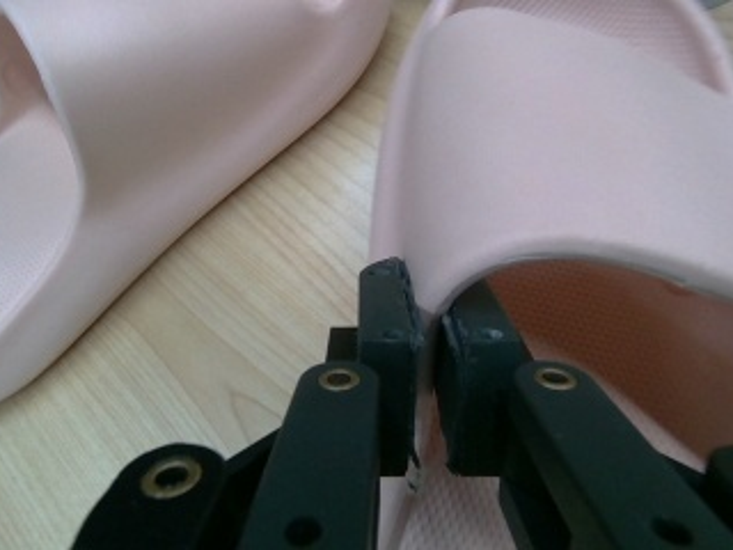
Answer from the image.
slipper position in the image	column 580, row 173
depth at the spot at column 337, row 273	182 mm
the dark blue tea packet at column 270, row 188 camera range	no dark blue tea packet in this image
